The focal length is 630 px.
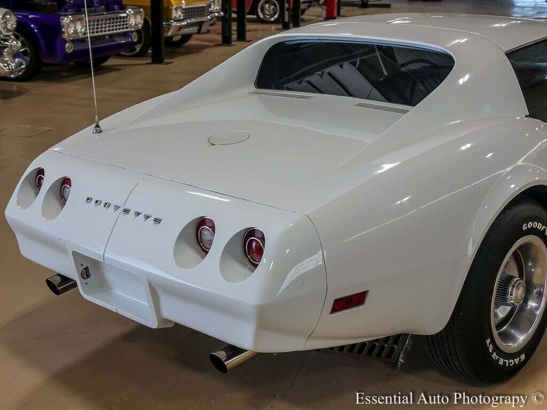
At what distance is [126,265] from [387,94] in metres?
1.28

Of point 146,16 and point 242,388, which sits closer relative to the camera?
point 242,388

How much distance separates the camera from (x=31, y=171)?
2293 mm

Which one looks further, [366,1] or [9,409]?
[366,1]

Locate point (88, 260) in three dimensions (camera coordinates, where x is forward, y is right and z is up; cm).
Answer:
(205, -60, -18)

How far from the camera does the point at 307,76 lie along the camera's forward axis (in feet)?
9.30

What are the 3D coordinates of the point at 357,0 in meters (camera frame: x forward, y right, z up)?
(19.58, 2.61, 6.36)

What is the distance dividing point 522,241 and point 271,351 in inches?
39.5

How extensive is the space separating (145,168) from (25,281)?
1.36 m

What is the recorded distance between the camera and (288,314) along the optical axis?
1.67 meters

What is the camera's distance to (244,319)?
65.7 inches

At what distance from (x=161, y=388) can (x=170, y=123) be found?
1018 mm

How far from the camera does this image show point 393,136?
1.99 m

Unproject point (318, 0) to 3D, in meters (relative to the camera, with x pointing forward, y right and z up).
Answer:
(15.08, 1.08, 4.90)

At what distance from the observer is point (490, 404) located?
2.17 metres

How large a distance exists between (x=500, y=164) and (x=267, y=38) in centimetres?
136

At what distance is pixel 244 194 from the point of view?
182 cm

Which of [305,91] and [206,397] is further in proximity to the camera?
[305,91]

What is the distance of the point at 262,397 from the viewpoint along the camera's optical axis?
2.20 metres

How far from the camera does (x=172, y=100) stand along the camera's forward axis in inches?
107

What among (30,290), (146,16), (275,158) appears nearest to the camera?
(275,158)

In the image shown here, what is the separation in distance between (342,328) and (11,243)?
91.8 inches

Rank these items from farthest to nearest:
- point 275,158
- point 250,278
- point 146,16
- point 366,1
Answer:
1. point 366,1
2. point 146,16
3. point 275,158
4. point 250,278
